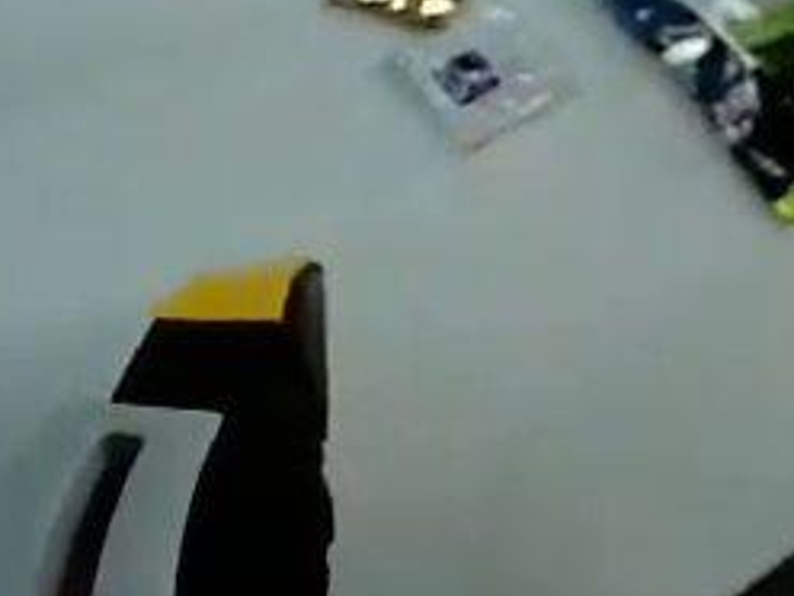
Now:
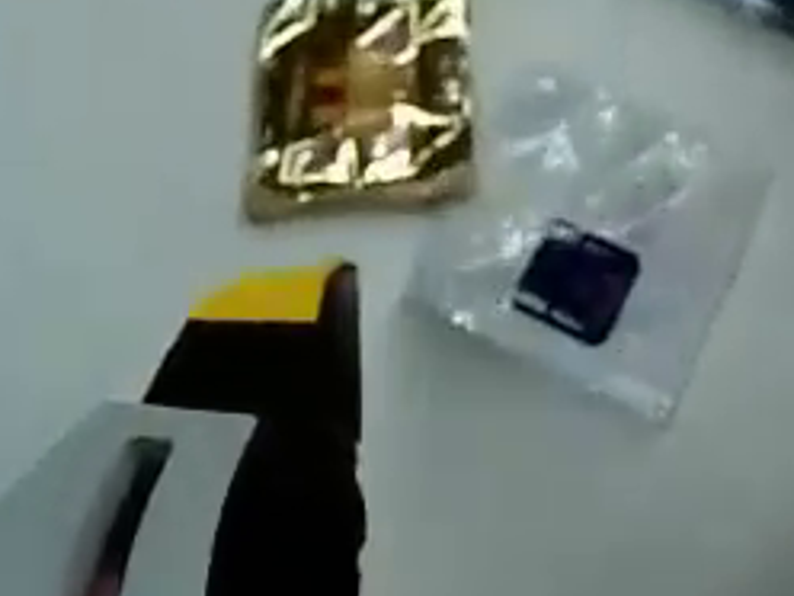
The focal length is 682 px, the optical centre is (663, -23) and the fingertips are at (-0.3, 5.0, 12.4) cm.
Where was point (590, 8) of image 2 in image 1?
out of view
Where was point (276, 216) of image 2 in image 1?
[346, 5]
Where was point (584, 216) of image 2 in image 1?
[488, 56]
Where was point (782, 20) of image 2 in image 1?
[638, 34]
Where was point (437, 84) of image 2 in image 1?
out of view
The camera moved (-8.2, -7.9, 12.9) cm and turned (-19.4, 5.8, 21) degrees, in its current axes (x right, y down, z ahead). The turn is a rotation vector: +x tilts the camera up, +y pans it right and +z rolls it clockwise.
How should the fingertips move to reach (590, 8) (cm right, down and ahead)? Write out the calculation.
In image 1: out of view, so can't triangulate
Depth ≈ 17.2 cm
Right of the camera = (x - centre x) · depth / focal length = (590 - 663) · 17.2 / 682 = -1.8 cm
Down from the camera = (y - centre y) · depth / focal length = (8 - (-23)) · 17.2 / 682 = 0.8 cm
Offset = (right, down, depth) - fingertips = (-1.8, 0.8, 17.2) - (-0.3, 5.0, 12.4) = (-1.5, -4.2, 4.8) cm
Is that point where the fingertips would close? no
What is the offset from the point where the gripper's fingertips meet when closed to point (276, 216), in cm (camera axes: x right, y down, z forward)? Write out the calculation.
In image 1: (346, 5)
Lens distortion: large, but it has little effect on this depth
Without the rotation = (346, 5) rotated by (19.4, -5.8, -21) degrees = (243, -95)
Shift in y = -95 - 216 = -311 px
Pixels from centre = -95 - (-23) = -72 px
Depth = (focal length · move down - pixels from centre · move ahead) / shift = (682 · (-7.9) - (-72) · 12.9) / (-311) = (-5387.8 - (-928.8)) / (-311) = -4459 / (-311) = 14.3 cm
Right of the camera ≈ -9.7 cm
Down from the camera ≈ 6.0 cm
Offset = (right, down, depth) - fingertips = (-9.7, 6.0, 14.3) - (-0.3, 5.0, 12.4) = (-9.4, 1.0, 1.9) cm
Is that point where the fingertips would close? no
